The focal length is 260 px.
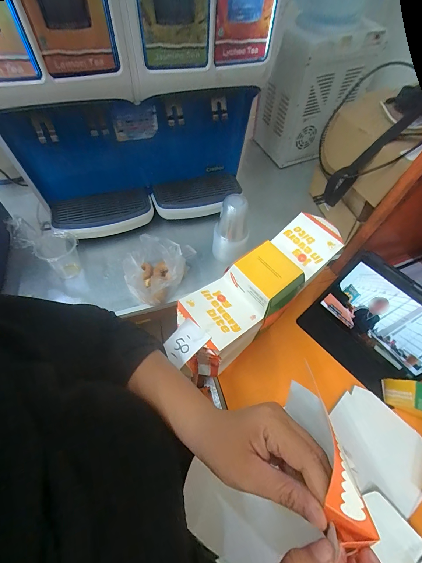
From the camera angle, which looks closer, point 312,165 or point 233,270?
point 233,270

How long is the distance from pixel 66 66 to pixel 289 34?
2.049 feet

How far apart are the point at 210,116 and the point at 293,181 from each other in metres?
0.416

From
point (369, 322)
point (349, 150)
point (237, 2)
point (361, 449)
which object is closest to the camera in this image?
point (237, 2)

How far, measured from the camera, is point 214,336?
1.351 feet

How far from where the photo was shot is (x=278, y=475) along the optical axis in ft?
0.655

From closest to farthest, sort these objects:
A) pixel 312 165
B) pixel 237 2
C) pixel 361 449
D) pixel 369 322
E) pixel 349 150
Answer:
pixel 237 2, pixel 361 449, pixel 369 322, pixel 349 150, pixel 312 165

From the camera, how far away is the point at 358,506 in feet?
0.572

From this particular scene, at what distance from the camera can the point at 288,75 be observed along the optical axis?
0.813 m

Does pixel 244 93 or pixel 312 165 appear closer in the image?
pixel 244 93

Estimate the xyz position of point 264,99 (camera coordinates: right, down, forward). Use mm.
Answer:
(180, -617, 888)

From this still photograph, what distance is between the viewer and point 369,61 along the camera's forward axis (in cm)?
74.2

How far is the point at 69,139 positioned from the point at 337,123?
2.036ft

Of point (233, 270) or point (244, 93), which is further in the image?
point (244, 93)

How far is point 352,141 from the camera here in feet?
2.098

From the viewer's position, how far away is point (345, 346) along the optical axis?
2.022 feet

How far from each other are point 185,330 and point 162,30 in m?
0.525

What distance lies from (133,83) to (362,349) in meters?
0.715

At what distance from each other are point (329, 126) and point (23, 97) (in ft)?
2.110

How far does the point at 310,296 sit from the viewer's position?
664 millimetres

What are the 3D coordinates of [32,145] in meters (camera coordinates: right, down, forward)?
(-0.380, -0.289, 0.557)

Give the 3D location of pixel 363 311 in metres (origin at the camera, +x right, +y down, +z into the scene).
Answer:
(0.338, 0.066, 0.583)

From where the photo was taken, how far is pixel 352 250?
62.8 cm
